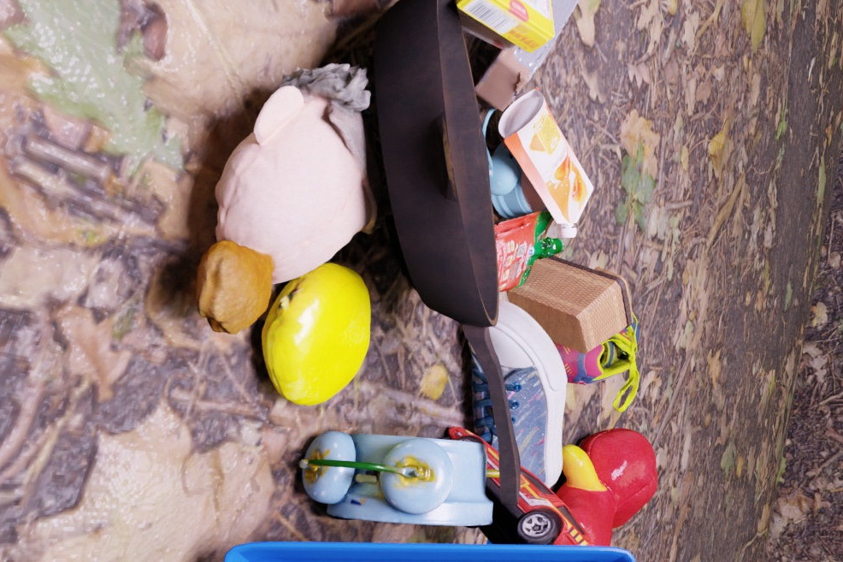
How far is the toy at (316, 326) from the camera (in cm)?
50.9
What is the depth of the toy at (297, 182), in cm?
44.7
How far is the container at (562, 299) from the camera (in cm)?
75.6
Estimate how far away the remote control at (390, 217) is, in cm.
59.3
